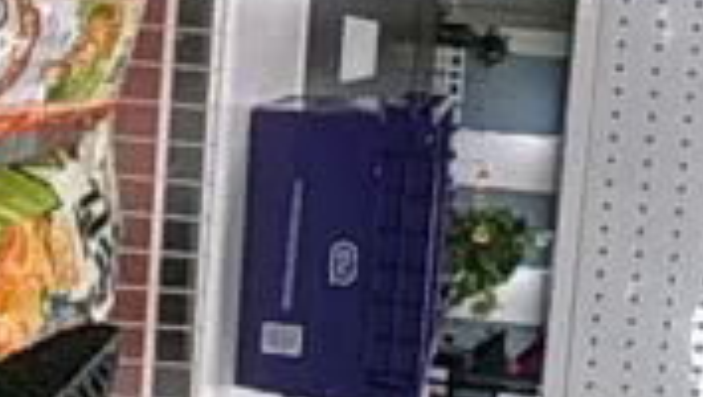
Prompt: which is deeper the spot at [89, 315] or the spot at [73, 17]
Response: the spot at [89, 315]

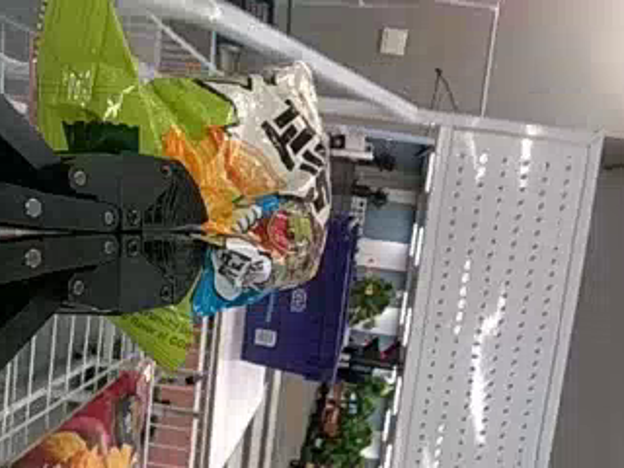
Prompt: which is deeper the spot at [431, 318] or the spot at [297, 328]
Response: the spot at [297, 328]

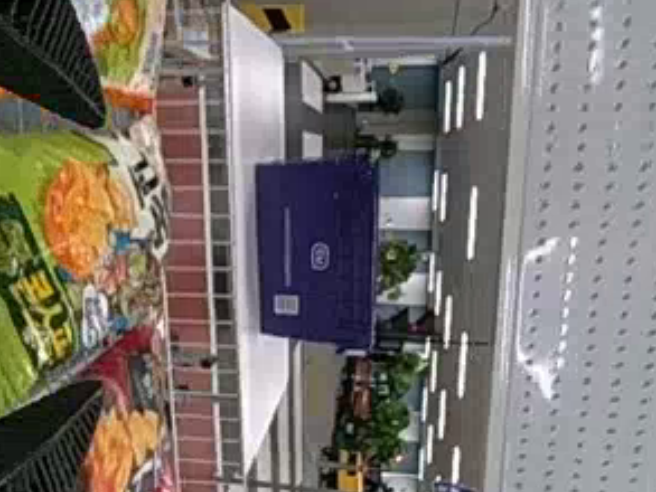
Prompt: which is deeper the spot at [410, 401] or the spot at [348, 296]
Response: the spot at [410, 401]

